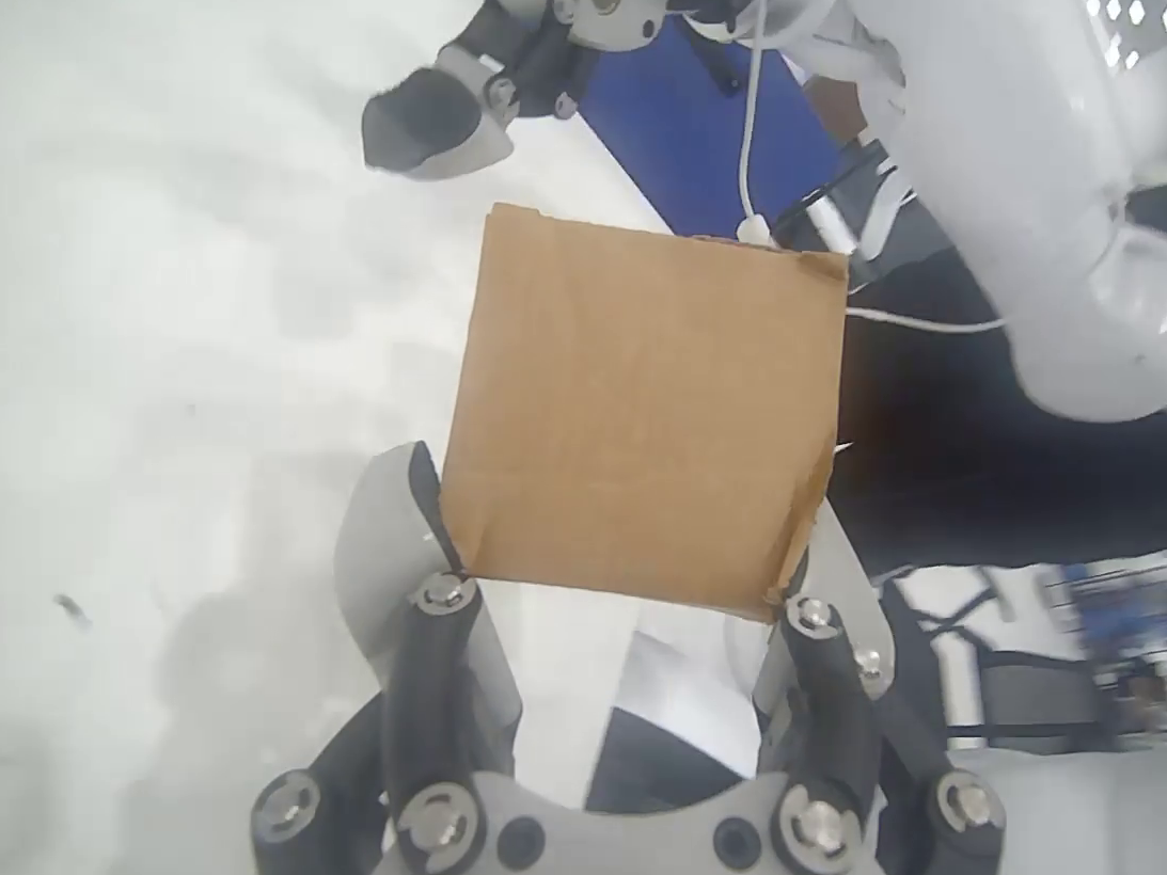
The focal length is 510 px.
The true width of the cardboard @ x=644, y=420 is 7.5 centimetres.
